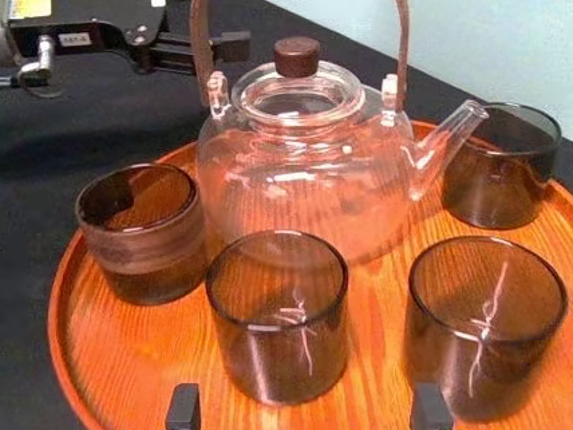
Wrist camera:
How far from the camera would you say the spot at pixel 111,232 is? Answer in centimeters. 27.9 centimeters
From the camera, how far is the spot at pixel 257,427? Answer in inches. 9.6 inches
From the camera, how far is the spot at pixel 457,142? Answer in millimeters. 319 millimeters
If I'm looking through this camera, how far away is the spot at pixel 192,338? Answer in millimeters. 292 millimeters
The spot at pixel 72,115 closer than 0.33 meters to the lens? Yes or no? no
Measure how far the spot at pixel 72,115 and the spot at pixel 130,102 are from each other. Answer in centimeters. 5.9 centimeters
